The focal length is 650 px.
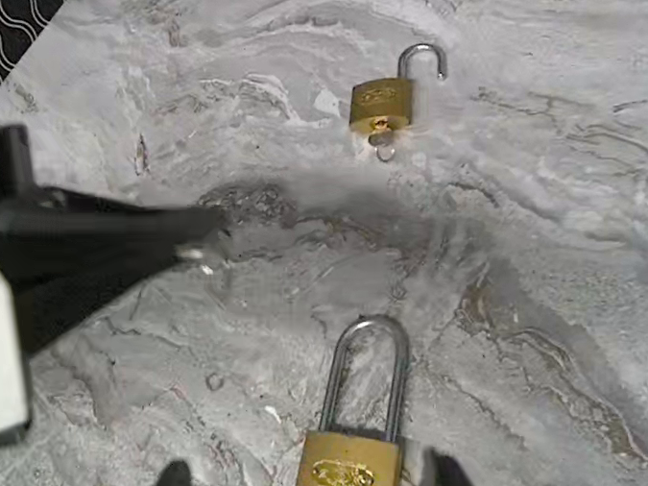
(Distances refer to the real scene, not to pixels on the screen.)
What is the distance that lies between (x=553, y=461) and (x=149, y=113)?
0.460m

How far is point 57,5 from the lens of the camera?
894mm

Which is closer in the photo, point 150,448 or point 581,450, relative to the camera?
point 581,450

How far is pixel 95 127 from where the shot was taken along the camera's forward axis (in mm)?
651

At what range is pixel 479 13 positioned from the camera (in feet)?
1.769

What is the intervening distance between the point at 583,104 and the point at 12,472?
0.469m

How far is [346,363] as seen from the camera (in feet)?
1.402

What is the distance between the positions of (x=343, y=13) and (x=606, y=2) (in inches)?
9.30

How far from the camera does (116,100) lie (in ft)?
2.172

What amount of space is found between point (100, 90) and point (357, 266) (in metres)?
0.390

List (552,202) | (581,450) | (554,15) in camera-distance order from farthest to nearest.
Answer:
(554,15)
(552,202)
(581,450)

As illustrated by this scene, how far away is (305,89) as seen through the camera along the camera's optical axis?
0.568 meters

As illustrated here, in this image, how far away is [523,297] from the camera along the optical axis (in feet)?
1.331

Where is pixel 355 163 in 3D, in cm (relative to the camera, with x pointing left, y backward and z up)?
(-2.4, -50.5, 6.1)

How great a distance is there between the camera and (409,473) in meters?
0.382

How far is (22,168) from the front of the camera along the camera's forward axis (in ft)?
0.808

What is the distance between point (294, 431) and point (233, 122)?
27.4 centimetres

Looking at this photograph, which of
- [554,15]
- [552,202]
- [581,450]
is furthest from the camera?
[554,15]

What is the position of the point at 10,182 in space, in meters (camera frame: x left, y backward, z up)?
(0.119, -0.241, 0.022)

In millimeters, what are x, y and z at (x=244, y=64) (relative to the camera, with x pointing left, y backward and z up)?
(80, -617, 167)

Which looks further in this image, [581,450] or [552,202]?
[552,202]

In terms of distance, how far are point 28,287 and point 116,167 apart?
1.372 ft
